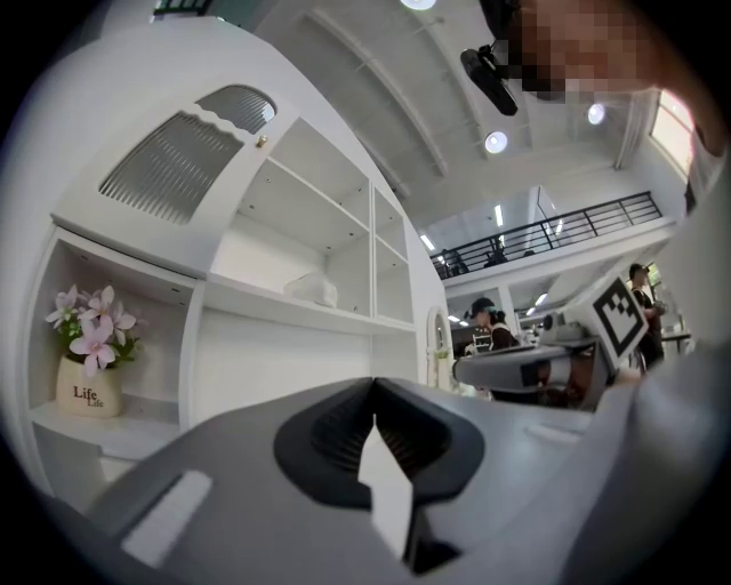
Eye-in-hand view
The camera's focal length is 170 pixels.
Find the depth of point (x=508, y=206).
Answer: around 4.47 m
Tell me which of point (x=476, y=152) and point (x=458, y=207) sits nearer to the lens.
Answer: point (x=476, y=152)
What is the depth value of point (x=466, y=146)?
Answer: around 3.38 m
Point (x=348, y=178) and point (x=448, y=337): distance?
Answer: around 1.79 m
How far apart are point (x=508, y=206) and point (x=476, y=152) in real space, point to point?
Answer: around 2.23 m
